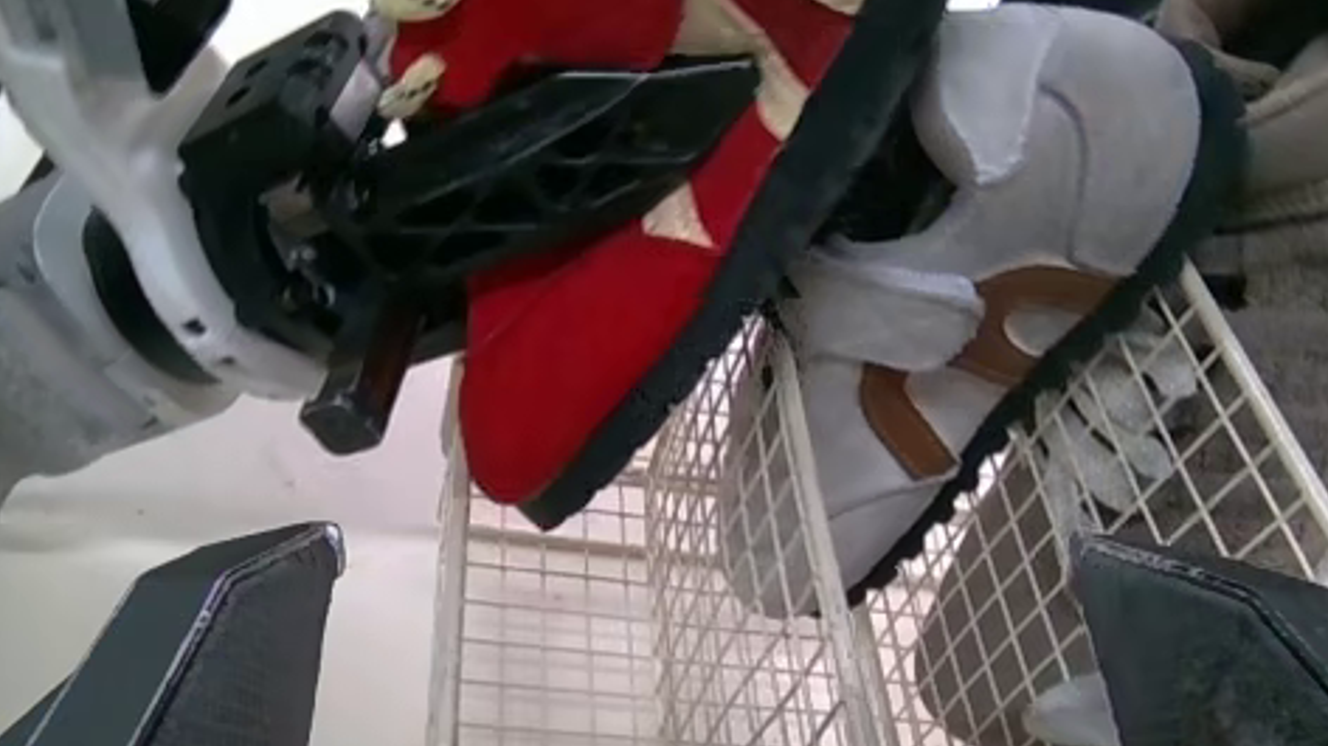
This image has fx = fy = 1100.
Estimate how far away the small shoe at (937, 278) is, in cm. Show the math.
Real size ≈ 9.7 cm
Edges: (807, 419), (1160, 40)
Size in the image = √((1160 − 807)² + (419 − 40)²) = 518 px
Distance = focal length × real size ÷ size in the image = 1100 × 9.7 ÷ 518 = 20.6 cm
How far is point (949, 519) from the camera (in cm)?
25.7
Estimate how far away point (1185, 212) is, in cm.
20.5
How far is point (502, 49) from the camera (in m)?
0.177
